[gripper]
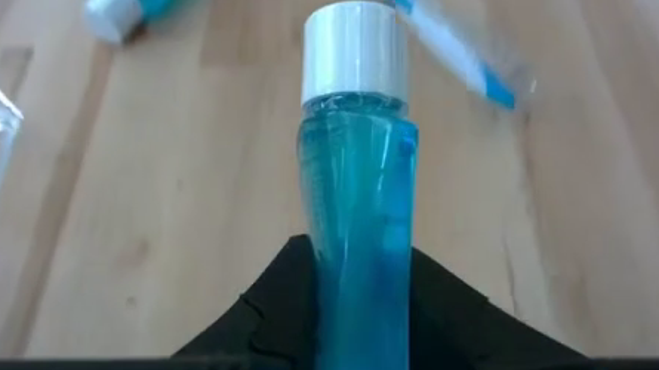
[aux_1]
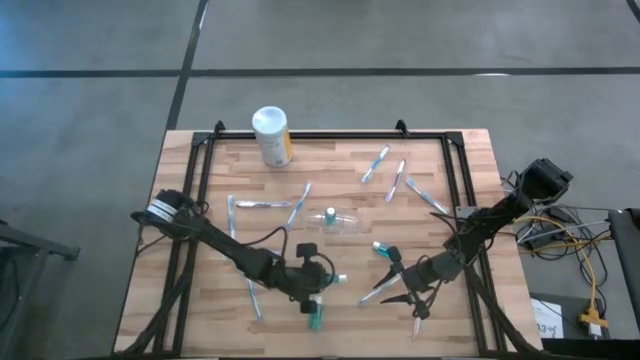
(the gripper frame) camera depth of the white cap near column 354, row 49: 9.3 centimetres
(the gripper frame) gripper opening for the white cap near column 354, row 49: 2.1 centimetres
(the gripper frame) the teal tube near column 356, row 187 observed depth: 8.8 centimetres
